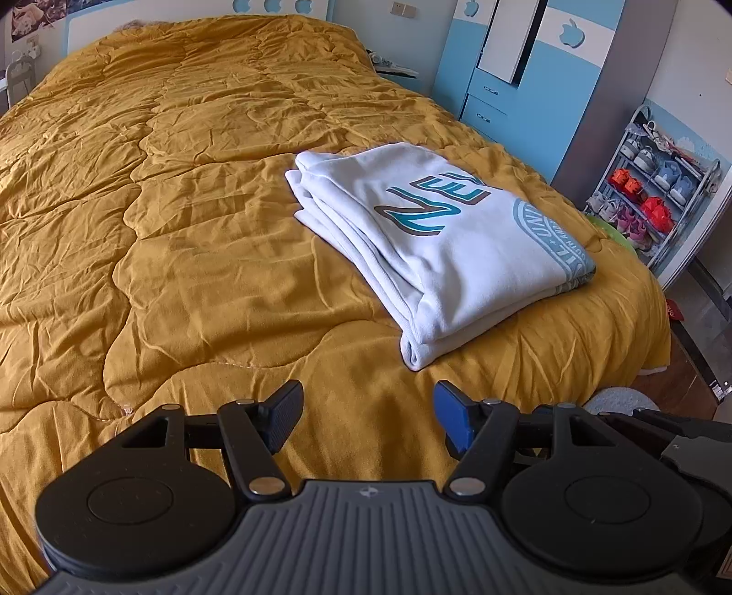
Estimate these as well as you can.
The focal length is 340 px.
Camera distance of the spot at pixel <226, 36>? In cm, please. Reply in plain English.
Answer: 106.7cm from the camera.
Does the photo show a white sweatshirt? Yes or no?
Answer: Yes
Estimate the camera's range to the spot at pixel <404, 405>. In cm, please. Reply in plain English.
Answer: I'd estimate 20.3cm.
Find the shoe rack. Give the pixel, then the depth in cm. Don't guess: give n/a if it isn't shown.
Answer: <650, 192>, 117.7cm
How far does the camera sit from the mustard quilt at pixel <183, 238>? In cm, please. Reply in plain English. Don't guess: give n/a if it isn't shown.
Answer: The mustard quilt at pixel <183, 238> sits about 28.7cm away.
